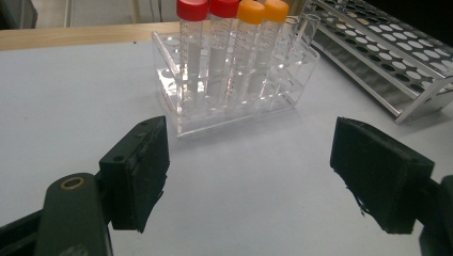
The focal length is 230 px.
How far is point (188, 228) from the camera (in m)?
0.176
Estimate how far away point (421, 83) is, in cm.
27.5
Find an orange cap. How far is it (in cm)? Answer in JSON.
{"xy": [256, 11], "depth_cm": 17.3}
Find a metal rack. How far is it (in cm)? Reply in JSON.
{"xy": [393, 59], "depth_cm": 29.9}
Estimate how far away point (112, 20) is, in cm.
184.0
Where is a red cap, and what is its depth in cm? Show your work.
Pixel: (197, 13)
Edges: (176, 10), (207, 10)
Apparent span = 207 − 176 = 31 px
Physical span ≈ 2.1 cm
Distance = focal length × physical span / apparent span = 230 × 2.1 / 31 = 15.6 cm
